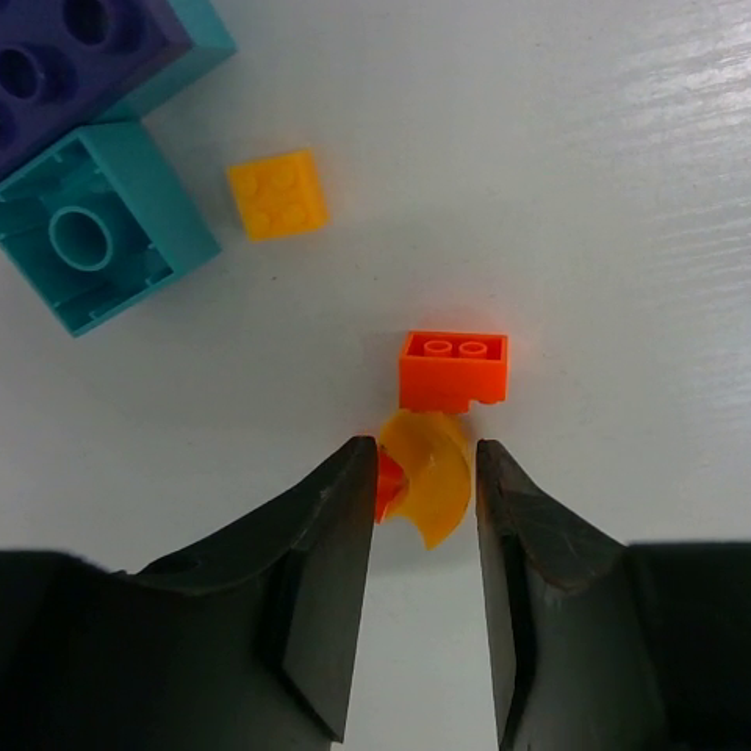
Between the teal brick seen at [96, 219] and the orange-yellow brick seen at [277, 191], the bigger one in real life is the teal brick.
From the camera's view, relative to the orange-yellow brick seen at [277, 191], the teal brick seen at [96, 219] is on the left.
